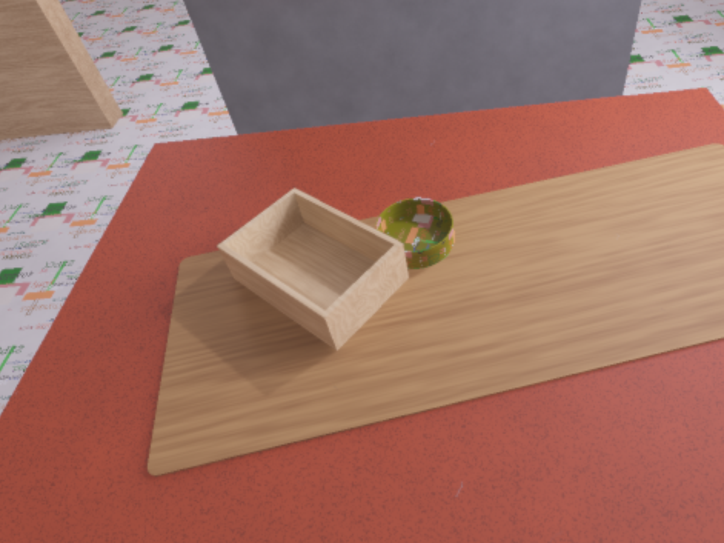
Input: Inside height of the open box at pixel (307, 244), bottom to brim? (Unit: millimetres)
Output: 41
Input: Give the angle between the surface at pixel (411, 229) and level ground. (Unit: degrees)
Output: 0
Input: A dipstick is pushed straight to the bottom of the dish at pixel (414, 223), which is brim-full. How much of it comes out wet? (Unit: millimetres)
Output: 21
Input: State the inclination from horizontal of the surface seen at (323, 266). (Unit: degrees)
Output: 0
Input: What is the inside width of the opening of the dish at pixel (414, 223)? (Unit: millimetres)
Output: 72
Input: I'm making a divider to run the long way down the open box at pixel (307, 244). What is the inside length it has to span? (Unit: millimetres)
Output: 130
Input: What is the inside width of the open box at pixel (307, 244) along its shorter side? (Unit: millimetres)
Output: 85
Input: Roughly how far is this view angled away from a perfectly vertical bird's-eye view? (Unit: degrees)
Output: 43
